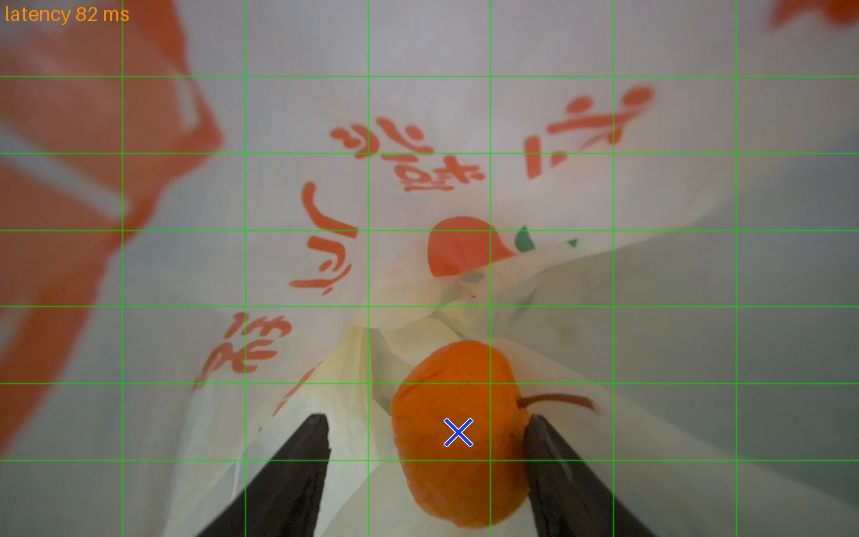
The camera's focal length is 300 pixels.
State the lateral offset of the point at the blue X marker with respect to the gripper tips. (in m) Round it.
right 0.01

